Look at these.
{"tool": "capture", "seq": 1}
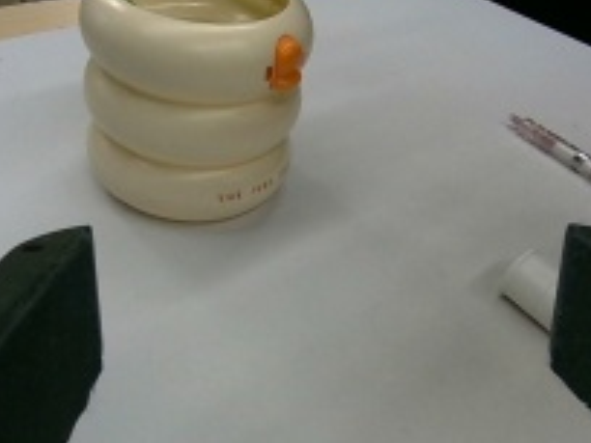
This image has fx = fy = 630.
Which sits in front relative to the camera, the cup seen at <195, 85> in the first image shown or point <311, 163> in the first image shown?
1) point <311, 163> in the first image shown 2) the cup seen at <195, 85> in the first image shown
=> 2) the cup seen at <195, 85> in the first image shown
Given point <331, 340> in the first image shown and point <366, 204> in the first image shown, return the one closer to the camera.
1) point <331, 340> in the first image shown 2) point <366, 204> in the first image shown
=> 1) point <331, 340> in the first image shown
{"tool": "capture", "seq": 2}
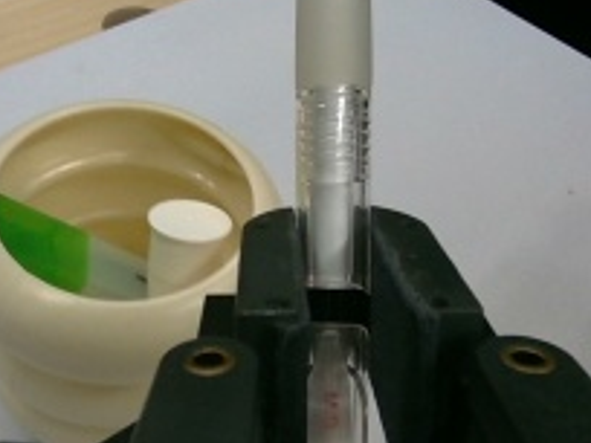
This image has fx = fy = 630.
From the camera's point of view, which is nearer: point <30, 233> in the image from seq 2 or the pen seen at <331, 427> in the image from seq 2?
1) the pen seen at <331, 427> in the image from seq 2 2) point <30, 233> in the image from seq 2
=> 1) the pen seen at <331, 427> in the image from seq 2
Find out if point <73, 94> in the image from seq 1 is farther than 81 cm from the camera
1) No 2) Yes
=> 1) No
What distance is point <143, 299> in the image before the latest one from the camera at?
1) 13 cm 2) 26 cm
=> 2) 26 cm
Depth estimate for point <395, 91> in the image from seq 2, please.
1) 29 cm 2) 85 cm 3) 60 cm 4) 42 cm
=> 4) 42 cm
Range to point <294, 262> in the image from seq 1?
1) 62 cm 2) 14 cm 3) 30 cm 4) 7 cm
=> 3) 30 cm
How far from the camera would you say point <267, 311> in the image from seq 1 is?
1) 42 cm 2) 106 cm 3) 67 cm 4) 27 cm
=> 4) 27 cm
